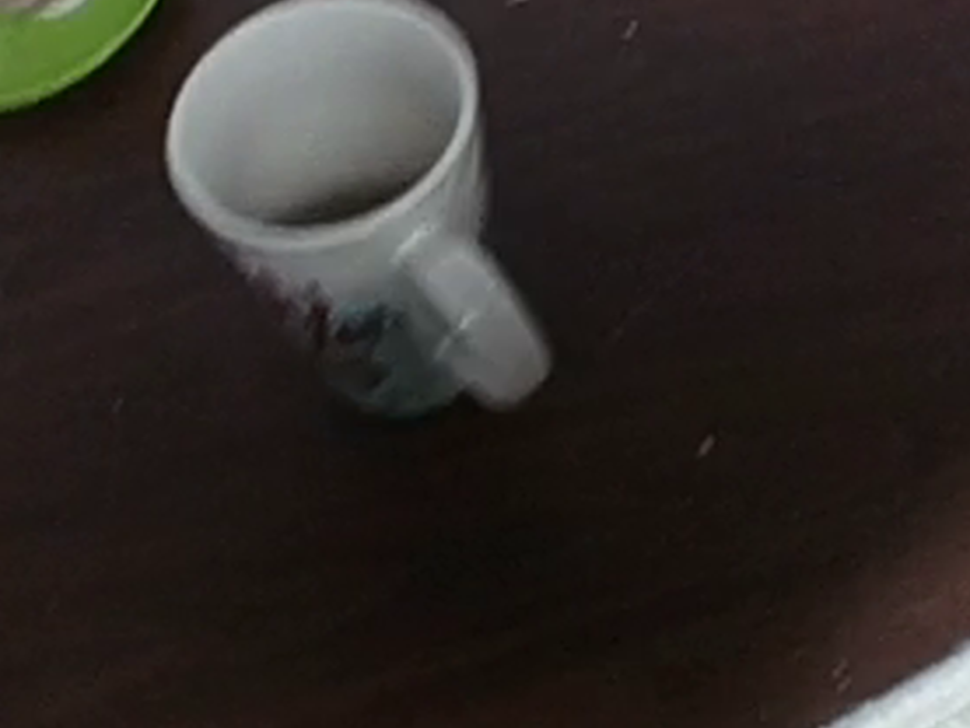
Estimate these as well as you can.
Prompt: Would the white mug at [323, 141] have to shift to the right or to the left to be centred horizontally in the shot?
Response: right

Prompt: Would a finger opening of 0.062 m be too small for the white mug at [323, 141]?
Response: yes

